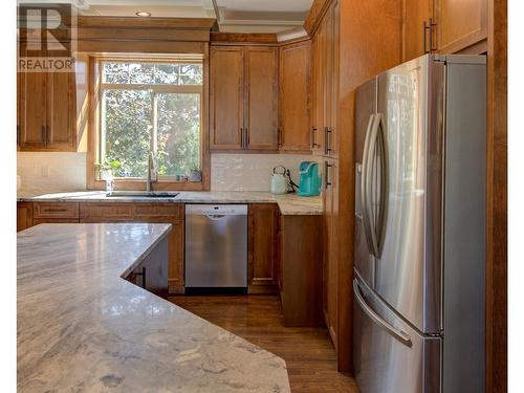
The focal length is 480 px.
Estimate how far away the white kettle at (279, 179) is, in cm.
490.2
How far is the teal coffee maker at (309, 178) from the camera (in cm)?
469.5
